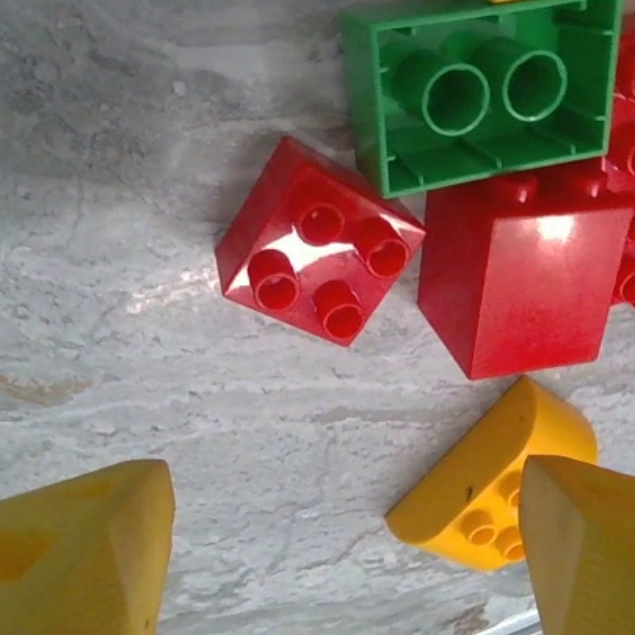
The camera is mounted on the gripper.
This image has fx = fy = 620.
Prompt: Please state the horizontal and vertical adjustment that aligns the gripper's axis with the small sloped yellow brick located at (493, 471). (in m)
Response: Right by 0.042 metres, down by 0.054 metres

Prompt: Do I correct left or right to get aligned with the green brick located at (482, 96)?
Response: Right

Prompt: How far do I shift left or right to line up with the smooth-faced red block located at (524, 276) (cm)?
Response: Right by 3.6 centimetres

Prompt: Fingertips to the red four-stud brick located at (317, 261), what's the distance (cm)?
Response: 4.6 centimetres

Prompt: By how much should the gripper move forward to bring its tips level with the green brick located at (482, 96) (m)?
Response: 0.047 metres

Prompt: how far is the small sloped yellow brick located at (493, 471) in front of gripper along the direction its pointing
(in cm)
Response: 6.0 centimetres

